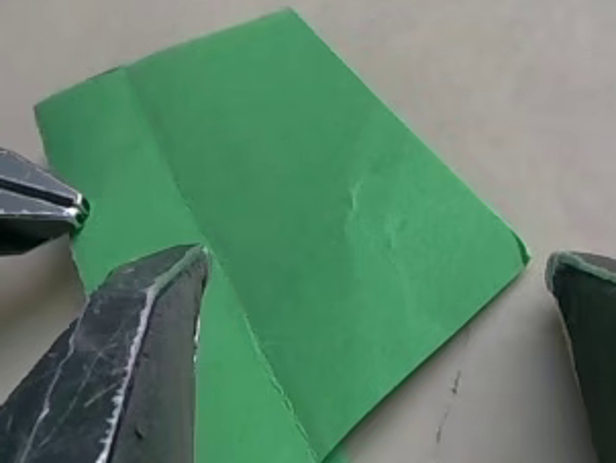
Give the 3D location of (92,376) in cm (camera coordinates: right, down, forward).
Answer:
(-1.8, 1.2, 7.0)

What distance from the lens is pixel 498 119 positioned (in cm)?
12.8

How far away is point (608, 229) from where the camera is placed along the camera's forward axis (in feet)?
0.357

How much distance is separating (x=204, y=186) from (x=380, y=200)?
4.5cm

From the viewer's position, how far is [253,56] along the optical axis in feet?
0.571

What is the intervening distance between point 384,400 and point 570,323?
0.030 metres

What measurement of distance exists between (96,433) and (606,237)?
73mm

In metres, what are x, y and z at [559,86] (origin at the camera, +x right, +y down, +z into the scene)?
(0.040, -0.023, 0.124)

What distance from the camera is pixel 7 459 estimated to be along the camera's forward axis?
2.53 inches

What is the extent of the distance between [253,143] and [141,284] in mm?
81

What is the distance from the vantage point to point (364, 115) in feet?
0.478

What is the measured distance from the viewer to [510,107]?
0.418 feet

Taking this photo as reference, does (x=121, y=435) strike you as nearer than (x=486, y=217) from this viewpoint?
Yes

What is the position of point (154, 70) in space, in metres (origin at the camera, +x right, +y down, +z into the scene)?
(-0.037, -0.039, 0.192)

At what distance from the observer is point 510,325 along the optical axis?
0.363ft

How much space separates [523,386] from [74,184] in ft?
0.405

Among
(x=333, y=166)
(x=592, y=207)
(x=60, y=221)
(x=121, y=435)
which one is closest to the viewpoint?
(x=121, y=435)

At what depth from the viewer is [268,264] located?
0.140 metres

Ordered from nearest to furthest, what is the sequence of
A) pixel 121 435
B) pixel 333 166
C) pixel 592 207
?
pixel 121 435
pixel 592 207
pixel 333 166

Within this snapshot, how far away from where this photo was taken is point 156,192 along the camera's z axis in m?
0.173

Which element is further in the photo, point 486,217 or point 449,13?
point 449,13

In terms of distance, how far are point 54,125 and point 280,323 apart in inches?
4.18
